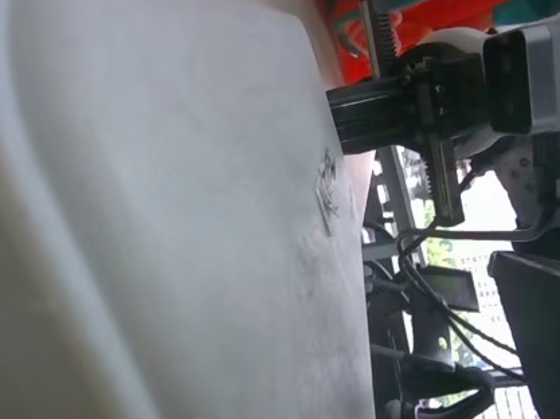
Please compare the point at x=384, y=70 and the point at x=539, y=282 and say which is nearer to the camera.

the point at x=539, y=282

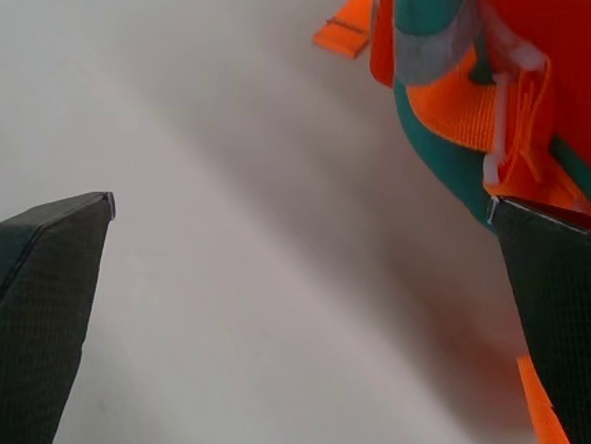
Please compare the point at x=320, y=274 and the point at x=545, y=356 and say which is nearer to the camera.

the point at x=545, y=356

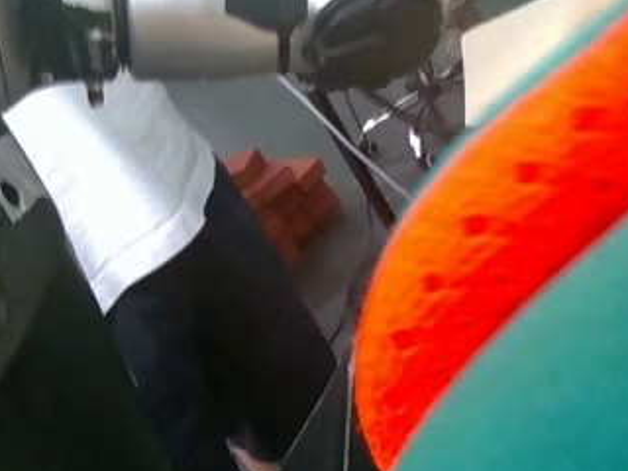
Please compare the point at x=152, y=28 and the point at x=226, y=195 and say which is nearer to the camera.

the point at x=152, y=28

